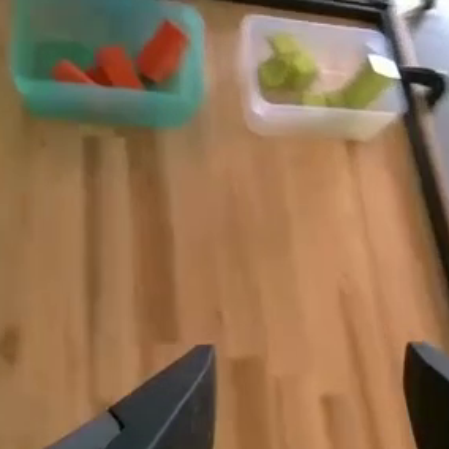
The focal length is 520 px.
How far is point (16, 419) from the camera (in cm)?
43.5
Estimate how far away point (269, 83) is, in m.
0.64
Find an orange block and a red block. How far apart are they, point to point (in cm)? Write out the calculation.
Orange block: at (116, 64), depth ≈ 55.0 cm
Red block: at (160, 56), depth ≈ 56.1 cm
Offset in the image plane ≈ 4.7 cm
Depth offset = 56.1 − 55.0 = 1.1 cm
Total distance = √(offset in the image plane² + depth offset²) = √(4.7² + 1.1²) = 4.8 cm
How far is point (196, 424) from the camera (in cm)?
8.5
